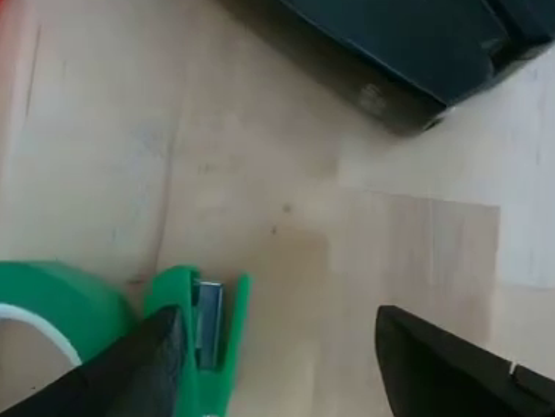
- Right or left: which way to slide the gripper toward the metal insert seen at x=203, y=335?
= left
